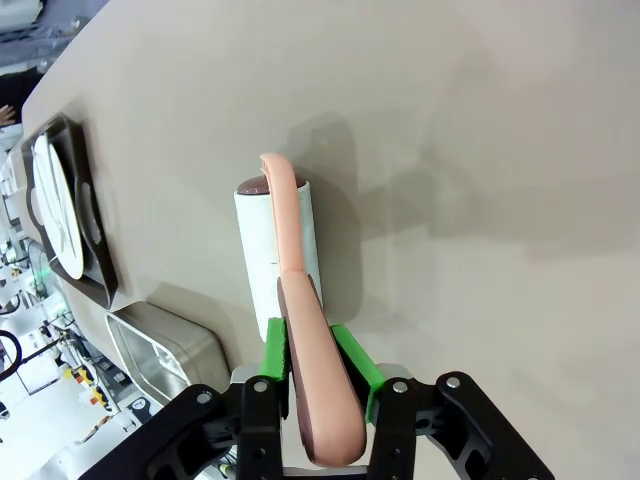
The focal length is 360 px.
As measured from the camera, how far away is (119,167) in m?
0.35

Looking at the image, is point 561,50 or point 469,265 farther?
point 469,265

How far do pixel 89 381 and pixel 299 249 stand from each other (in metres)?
1.97

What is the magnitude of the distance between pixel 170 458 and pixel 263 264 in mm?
124

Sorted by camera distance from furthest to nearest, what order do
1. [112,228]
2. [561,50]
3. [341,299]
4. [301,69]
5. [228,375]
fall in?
1. [112,228]
2. [228,375]
3. [341,299]
4. [301,69]
5. [561,50]

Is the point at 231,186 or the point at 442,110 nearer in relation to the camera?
the point at 442,110

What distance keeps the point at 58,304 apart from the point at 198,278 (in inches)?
65.40

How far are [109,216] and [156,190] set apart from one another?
0.15 meters

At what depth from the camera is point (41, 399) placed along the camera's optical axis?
2.38 meters

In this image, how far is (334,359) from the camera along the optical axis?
0.396 ft

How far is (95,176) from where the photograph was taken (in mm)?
402

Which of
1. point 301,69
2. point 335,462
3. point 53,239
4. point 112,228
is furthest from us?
point 53,239

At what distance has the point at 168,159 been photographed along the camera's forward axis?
11.61 inches

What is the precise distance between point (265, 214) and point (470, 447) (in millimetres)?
142

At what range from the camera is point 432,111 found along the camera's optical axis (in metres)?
0.16

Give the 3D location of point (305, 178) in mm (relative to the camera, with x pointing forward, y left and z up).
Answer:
(220, 10, 41)

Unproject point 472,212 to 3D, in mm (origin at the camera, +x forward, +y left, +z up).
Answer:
(171, -76, 17)

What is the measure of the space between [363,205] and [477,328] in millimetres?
97

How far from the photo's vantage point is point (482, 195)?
165 mm

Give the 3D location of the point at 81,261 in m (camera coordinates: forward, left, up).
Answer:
(0.495, 0.385, -0.025)

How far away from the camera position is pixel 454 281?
0.623 feet

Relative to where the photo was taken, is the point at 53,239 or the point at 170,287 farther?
the point at 53,239

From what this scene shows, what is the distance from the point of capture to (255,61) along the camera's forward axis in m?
0.21
